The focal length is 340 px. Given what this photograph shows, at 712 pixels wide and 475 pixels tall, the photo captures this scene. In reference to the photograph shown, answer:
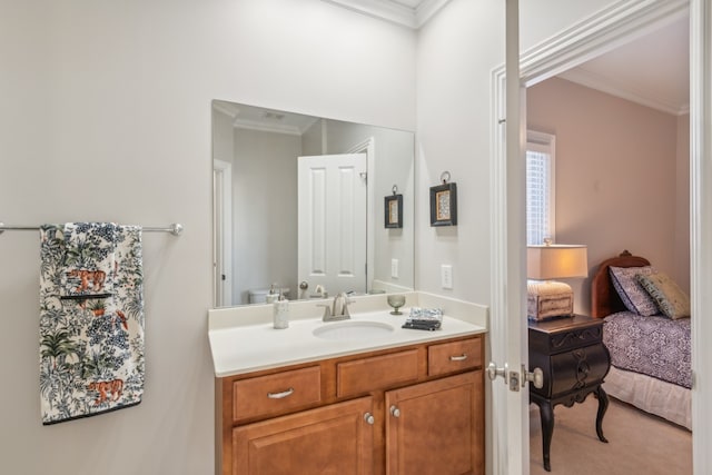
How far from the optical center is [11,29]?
1354 millimetres

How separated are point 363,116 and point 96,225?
1449 mm

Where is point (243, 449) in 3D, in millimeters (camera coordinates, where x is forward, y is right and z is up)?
(1227, -403, -758)

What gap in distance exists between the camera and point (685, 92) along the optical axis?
3371mm

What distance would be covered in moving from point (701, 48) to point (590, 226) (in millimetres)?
2336

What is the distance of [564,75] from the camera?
285 cm

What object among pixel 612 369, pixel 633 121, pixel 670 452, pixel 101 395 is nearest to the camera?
pixel 101 395

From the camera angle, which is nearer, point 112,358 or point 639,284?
point 112,358

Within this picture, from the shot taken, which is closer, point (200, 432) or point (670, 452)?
point (200, 432)

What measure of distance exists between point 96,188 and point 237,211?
23.2 inches

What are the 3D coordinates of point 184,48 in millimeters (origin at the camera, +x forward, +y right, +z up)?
(1627, -814, 895)

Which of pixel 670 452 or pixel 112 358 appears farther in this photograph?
pixel 670 452

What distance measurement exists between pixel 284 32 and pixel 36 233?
1.48 m

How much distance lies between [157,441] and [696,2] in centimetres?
254

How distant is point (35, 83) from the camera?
138cm

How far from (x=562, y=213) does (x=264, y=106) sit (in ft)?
8.22

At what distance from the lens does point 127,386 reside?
1.37 m

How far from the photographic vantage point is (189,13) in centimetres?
164

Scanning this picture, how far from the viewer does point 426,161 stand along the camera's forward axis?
2.14 meters

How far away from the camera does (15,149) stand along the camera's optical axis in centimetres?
135

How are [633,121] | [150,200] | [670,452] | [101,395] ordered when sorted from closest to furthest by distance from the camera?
[101,395]
[150,200]
[670,452]
[633,121]

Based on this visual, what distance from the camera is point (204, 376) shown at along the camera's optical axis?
163cm

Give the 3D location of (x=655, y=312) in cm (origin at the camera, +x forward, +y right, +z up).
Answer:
(289, 252, -63)
